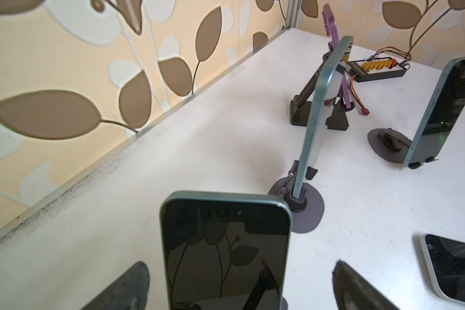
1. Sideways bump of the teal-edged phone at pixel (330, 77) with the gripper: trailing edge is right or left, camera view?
left
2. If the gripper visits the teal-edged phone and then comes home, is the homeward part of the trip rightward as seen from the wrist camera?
no
